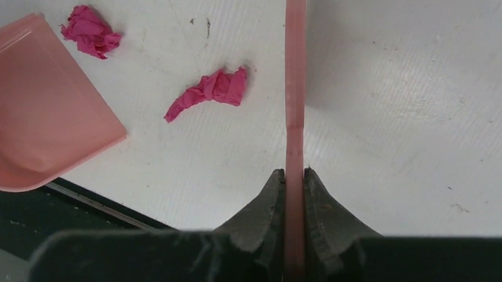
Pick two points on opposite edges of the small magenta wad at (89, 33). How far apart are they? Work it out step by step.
True size: about 3.7 cm
Opposite edges: (77, 47), (103, 19)
Apparent size = sqrt((103 - 77)^2 + (47 - 19)^2) = 38 px
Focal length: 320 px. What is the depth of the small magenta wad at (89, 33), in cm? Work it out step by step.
Depth = focal length * true size / apparent size = 320 * 3.7 / 38 = 31.2 cm
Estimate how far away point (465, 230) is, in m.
0.305
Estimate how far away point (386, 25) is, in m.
0.256
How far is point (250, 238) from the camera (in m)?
0.069
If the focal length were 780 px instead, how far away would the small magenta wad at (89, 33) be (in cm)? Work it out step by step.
Depth = focal length * true size / apparent size = 780 * 3.7 / 38 = 75.9 cm
